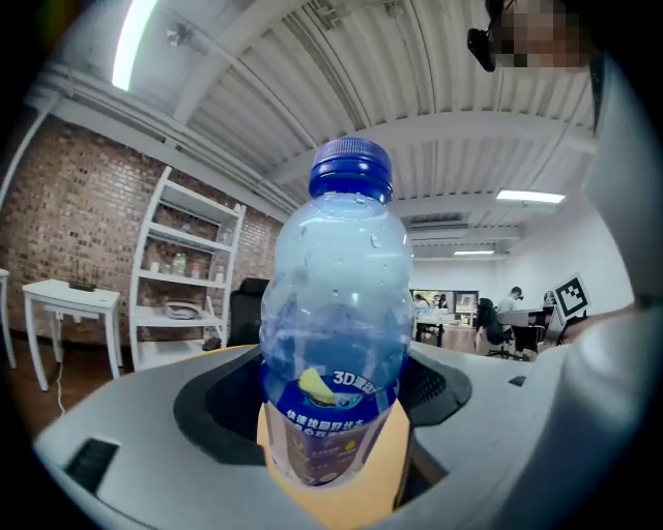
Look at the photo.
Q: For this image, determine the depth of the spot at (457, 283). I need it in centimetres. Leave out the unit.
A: 435.6
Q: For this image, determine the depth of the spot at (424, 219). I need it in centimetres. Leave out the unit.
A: 334.5
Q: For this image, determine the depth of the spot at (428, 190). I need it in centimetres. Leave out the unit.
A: 232.3
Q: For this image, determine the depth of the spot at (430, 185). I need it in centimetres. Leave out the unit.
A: 218.4
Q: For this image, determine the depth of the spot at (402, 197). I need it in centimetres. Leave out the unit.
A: 265.1
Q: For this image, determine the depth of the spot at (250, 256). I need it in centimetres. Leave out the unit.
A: 239.9
